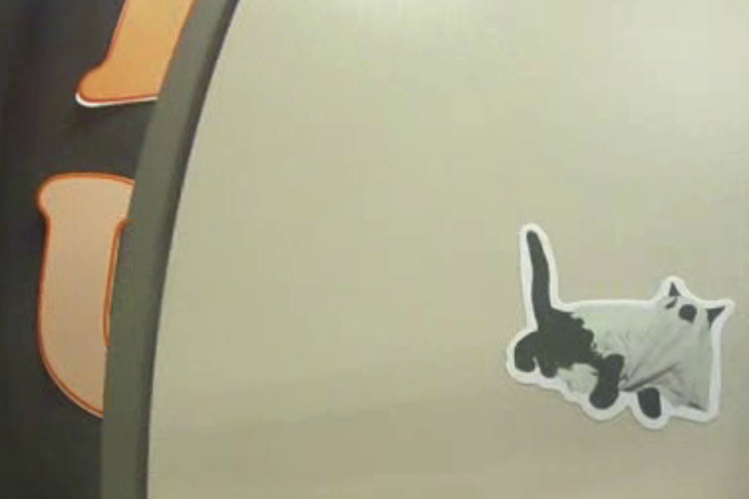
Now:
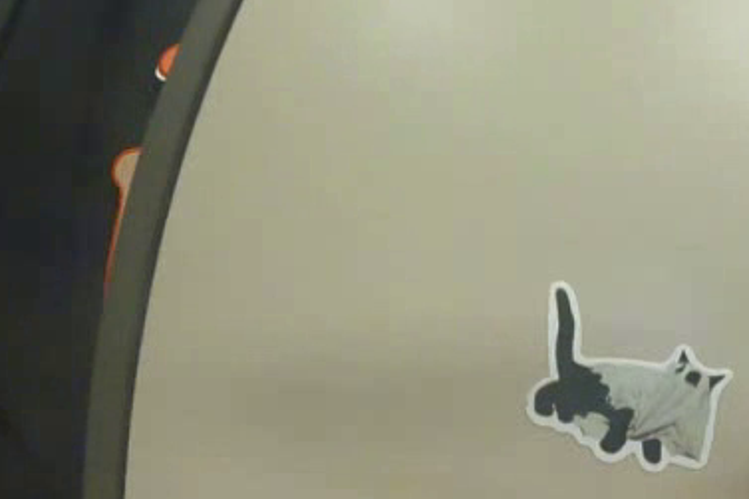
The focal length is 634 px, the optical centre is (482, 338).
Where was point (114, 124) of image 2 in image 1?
[36, 152]
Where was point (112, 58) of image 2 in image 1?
[28, 86]
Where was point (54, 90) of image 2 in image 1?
out of view
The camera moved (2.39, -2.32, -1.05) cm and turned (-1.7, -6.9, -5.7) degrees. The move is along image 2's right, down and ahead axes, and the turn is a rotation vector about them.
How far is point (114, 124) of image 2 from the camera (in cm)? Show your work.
Match in image 1: (36, 152)
Lens distortion: too large to triangulate
Depth ~ 68.7 cm
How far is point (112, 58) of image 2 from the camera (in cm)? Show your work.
Match in image 1: (28, 86)
Lens distortion: too large to triangulate
Depth ~ 67.9 cm
